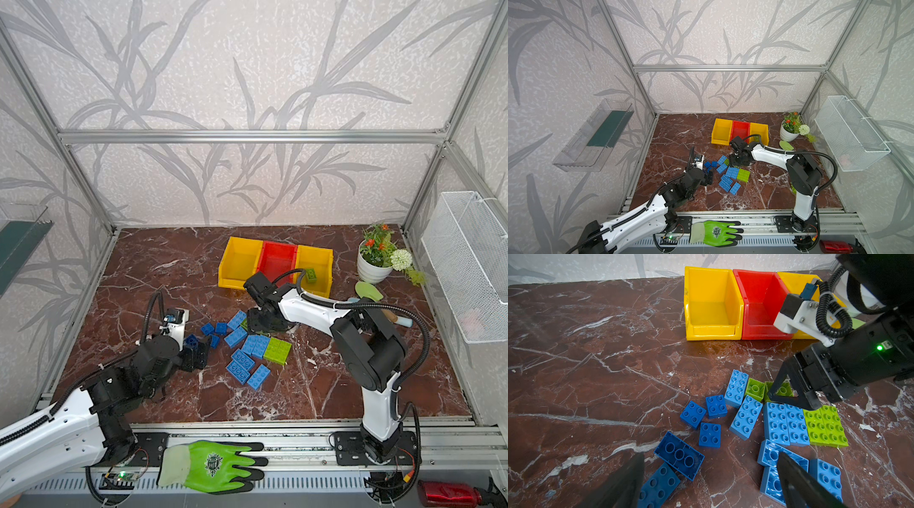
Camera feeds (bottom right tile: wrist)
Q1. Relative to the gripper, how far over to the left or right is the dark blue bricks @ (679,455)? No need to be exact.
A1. Left by 4 centimetres.

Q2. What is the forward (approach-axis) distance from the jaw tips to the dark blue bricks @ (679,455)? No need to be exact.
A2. 7 centimetres.

